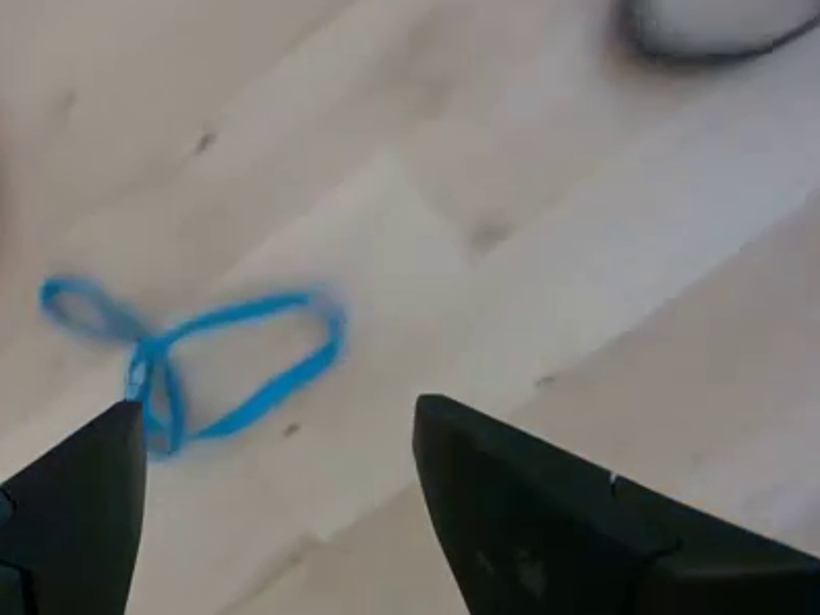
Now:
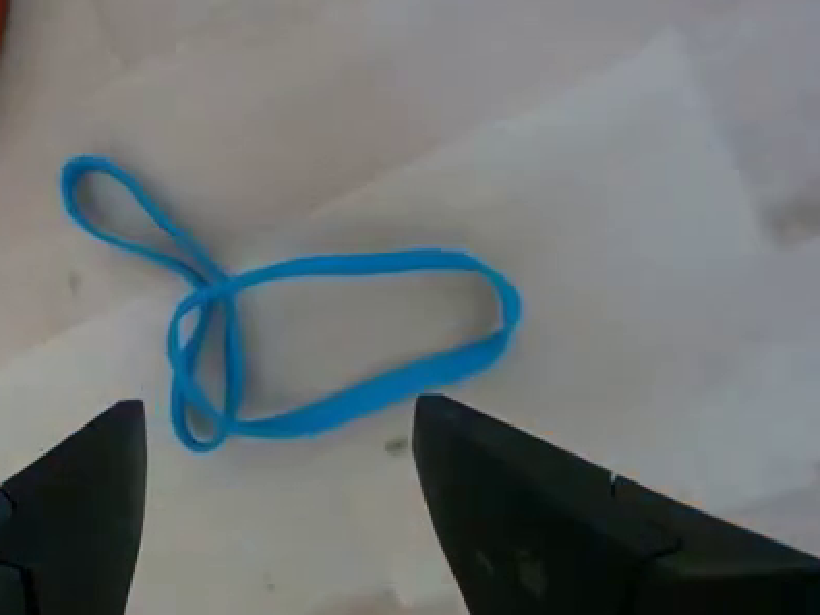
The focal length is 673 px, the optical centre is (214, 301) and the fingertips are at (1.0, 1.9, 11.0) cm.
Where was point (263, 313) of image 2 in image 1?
[187, 358]
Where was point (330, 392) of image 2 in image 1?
[242, 401]
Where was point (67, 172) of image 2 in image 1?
[42, 291]
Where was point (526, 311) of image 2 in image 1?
[346, 326]
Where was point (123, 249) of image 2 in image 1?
[86, 335]
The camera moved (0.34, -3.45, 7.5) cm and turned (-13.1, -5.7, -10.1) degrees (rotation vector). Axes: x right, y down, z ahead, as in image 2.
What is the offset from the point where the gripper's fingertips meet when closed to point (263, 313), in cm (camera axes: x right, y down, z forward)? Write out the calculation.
Same point in image 1: (187, 358)
Lens distortion: small
With the camera's turn undone = (187, 358) rotated by (13.1, 5.7, 10.1) degrees = (258, 204)
Shift in y = 204 - 313 = -109 px
Pixels from centre = 204 - 301 = -97 px
Depth = (focal length * move down - pixels from centre * move ahead) / shift = (673 * (-3.45) - (-97) * 7.5) / (-109) = (-2321.85 - (-727.5)) / (-109) = -1594.35 / (-109) = 14.6 cm
Right of the camera = (x - centre x) * depth / focal length = (263 - 214) * 14.6 / 673 = 1.1 cm
Down from the camera = (y - centre y) * depth / focal length = (313 - 301) * 14.6 / 673 = 0.3 cm
From the fingertips = (right, down, depth) - fingertips = (1.1, 0.3, 14.6) - (1.0, 1.9, 11.0) = (0.1, -1.6, 3.6) cm
If I closed now, would that point be between the fingertips? no
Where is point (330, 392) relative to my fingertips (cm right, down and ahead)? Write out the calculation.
Same point in image 1: (242, 401)
Lens distortion: small
With the camera's turn undone = (242, 401) rotated by (13.1, 5.7, 10.1) degrees = (305, 256)
Shift in y = 256 - 392 = -136 px
Pixels from centre = 256 - 301 = -45 px
Depth = (focal length * move down - pixels from centre * move ahead) / shift = (673 * (-3.45) - (-45) * 7.5) / (-136) = (-2321.85 - (-337.5)) / (-136) = -1984.35 / (-136) = 14.6 cm
Right of the camera = (x - centre x) * depth / focal length = (330 - 214) * 14.6 / 673 = 2.5 cm
Down from the camera = (y - centre y) * depth / focal length = (392 - 301) * 14.6 / 673 = 2.0 cm
From the fingertips = (right, down, depth) - fingertips = (2.5, 2.0, 14.6) - (1.0, 1.9, 11.0) = (1.5, 0.1, 3.6) cm
If I closed now, would that point be between the fingertips? no
